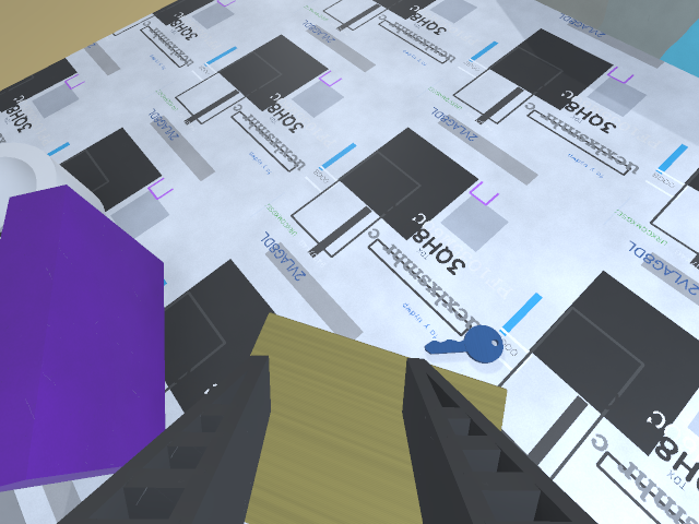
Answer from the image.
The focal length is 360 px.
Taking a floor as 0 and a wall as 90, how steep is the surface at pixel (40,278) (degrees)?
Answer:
0°
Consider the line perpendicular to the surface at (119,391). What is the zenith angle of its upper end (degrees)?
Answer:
90°
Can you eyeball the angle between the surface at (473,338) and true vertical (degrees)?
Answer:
89°
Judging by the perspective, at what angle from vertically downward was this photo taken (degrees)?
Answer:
26°
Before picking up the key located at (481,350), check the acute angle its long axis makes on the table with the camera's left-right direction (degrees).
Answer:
12°
